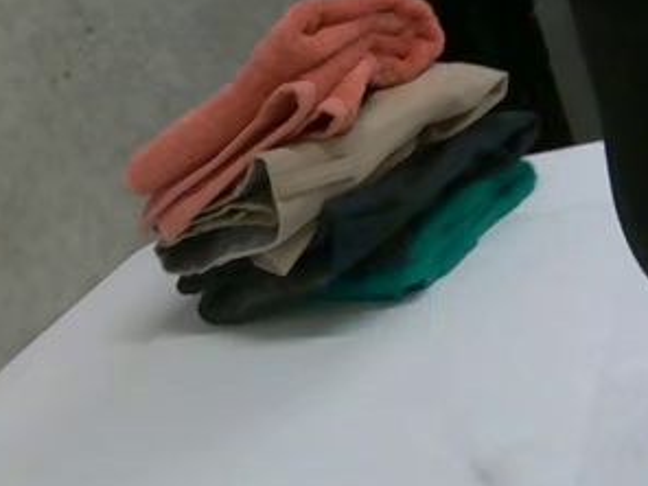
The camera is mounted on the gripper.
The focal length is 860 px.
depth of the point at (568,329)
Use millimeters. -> About 500 millimeters
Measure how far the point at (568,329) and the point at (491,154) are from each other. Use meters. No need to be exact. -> About 0.19 meters
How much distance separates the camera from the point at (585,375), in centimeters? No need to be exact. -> About 46 centimeters
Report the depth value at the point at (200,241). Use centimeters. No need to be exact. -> About 63 centimeters
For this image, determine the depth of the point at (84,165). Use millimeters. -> About 915 millimeters
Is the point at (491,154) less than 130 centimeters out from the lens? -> Yes
